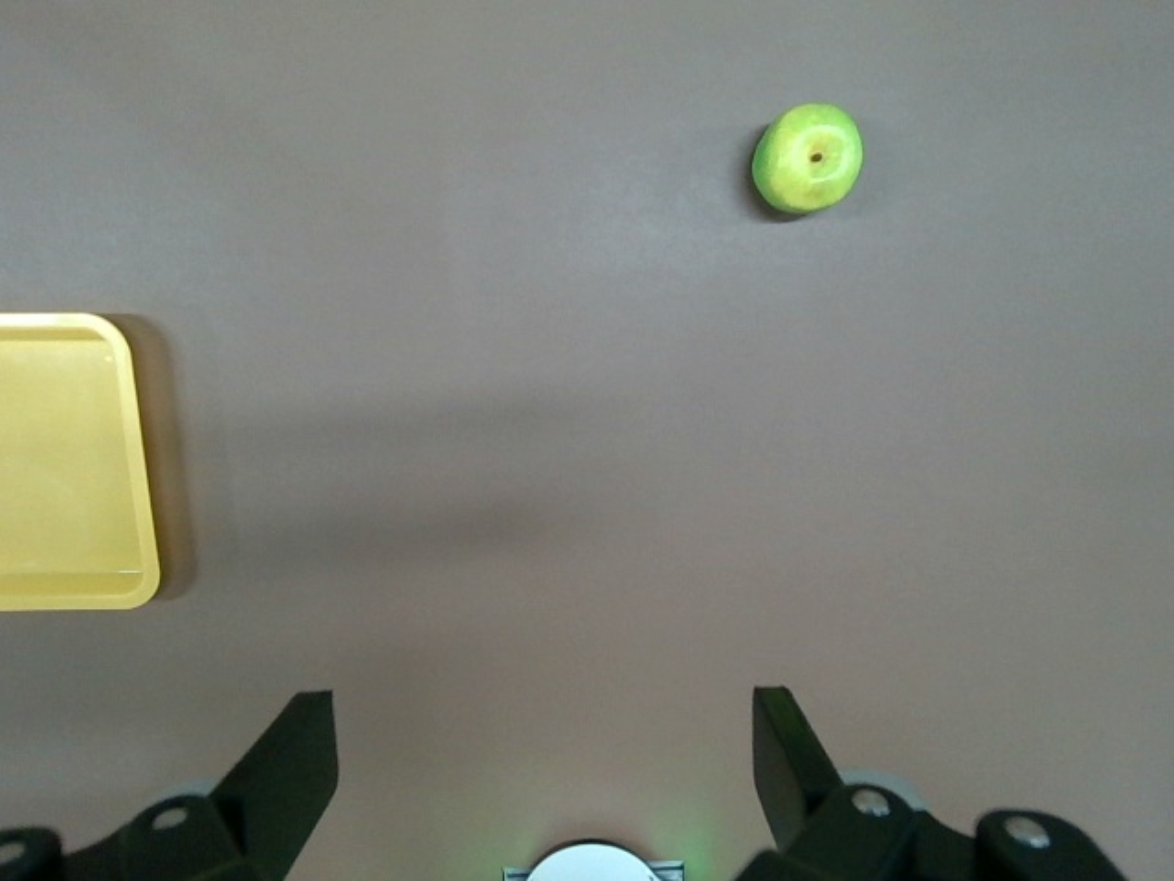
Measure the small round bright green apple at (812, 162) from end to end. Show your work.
True size: about 7.7 cm
Edges: (773, 123), (844, 194)
Size in pixels = sqrt((844 - 773)^2 + (194 - 123)^2) = 100 px
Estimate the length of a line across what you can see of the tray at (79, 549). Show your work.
True size: about 26.6 cm
Edges: (79, 314), (79, 608)
Size in pixels = 608 - 314 = 294 px
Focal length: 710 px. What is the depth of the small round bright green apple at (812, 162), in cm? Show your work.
Distance from the camera = focal length * true size / size in pixels = 710 * 7.7 / 100 = 54.7 cm
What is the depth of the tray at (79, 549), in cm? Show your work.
Distance from the camera = focal length * true size / size in pixels = 710 * 26.6 / 294 = 64.2 cm
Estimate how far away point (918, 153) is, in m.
0.589
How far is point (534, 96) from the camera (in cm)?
57.9
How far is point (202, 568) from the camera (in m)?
0.660
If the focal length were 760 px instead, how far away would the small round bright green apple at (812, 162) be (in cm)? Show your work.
Distance from the camera = focal length * true size / size in pixels = 760 * 7.7 / 100 = 58.5 cm
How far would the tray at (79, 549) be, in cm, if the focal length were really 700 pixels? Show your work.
Distance from the camera = focal length * true size / size in pixels = 700 * 26.6 / 294 = 63.3 cm
